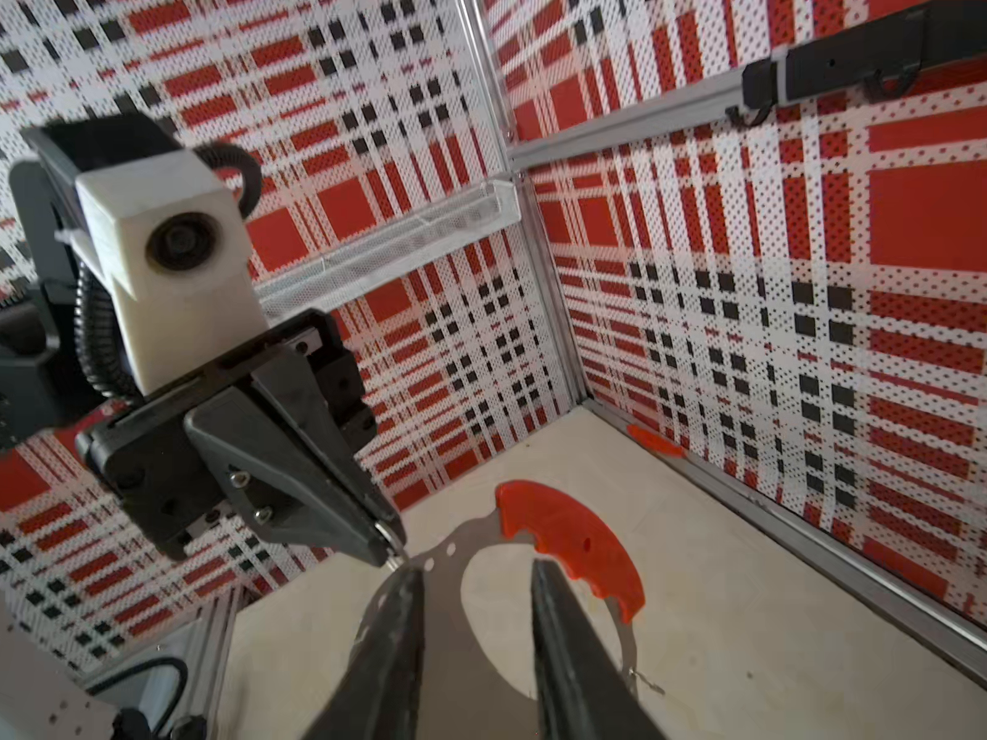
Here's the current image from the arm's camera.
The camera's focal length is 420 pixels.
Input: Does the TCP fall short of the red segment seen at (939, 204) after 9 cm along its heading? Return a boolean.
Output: True
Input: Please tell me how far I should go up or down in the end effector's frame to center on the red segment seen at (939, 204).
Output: Up by 5.1 cm
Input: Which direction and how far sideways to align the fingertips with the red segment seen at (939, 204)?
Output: Right by 31.4 cm
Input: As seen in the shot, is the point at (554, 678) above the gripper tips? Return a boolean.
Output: False
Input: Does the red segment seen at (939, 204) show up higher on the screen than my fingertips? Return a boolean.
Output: True
